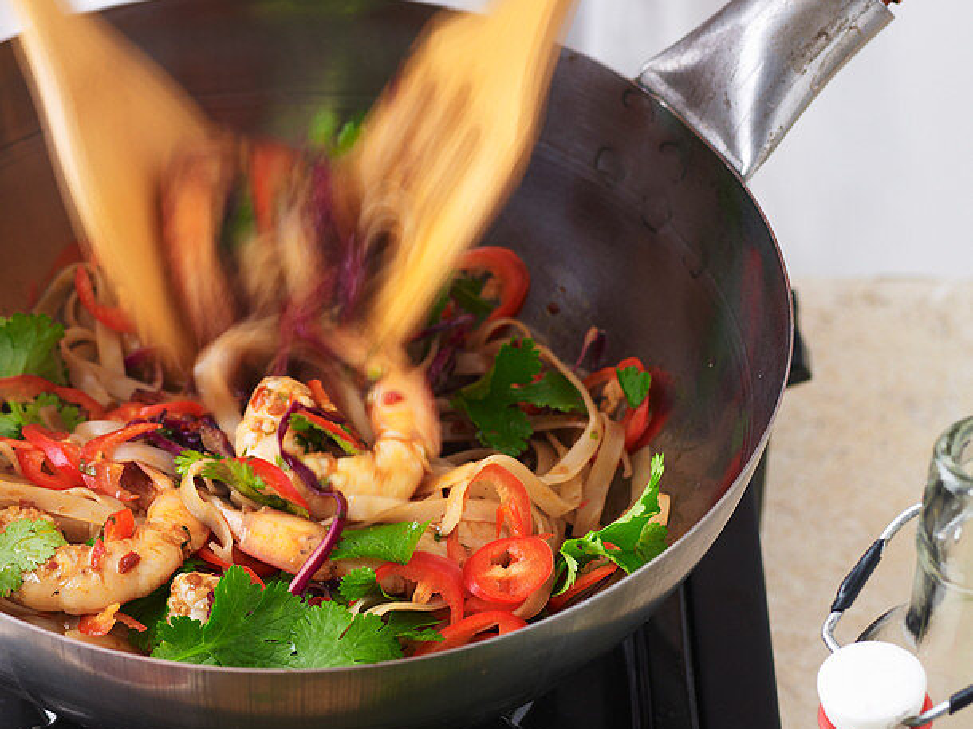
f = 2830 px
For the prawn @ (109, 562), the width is 1.9 cm.
